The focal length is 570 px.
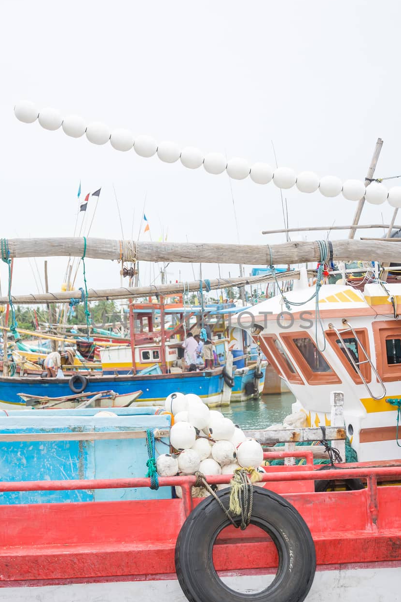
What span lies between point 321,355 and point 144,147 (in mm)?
4540

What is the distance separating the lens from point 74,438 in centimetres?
448

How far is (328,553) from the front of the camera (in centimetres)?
429

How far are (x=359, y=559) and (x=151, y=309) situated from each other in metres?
19.9

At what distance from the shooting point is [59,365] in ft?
77.3

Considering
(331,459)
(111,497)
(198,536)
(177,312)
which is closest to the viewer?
(198,536)

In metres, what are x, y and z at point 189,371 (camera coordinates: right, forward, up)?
(-0.40, 21.79, -2.69)

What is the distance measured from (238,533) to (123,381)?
1529 centimetres

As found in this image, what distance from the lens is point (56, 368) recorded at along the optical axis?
2321 cm

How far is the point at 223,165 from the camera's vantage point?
508 cm

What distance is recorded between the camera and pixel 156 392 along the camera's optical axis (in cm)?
1971

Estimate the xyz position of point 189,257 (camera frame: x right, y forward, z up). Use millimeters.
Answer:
(-92, 4974, 374)

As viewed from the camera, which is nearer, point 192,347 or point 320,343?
point 320,343

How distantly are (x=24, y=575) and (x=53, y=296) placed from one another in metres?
6.08

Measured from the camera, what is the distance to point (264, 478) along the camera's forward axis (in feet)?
13.8

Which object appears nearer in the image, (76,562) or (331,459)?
(76,562)

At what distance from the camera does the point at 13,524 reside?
165 inches

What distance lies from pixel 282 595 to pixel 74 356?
24564 millimetres

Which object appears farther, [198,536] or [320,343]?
[320,343]

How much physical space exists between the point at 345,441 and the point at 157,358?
15.6 metres

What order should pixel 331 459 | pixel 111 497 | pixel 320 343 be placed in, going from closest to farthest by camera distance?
pixel 111 497 → pixel 331 459 → pixel 320 343

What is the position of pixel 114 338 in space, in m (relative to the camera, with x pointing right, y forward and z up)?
(-4.79, 31.79, -2.09)

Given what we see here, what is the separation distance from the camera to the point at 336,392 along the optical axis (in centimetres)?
787
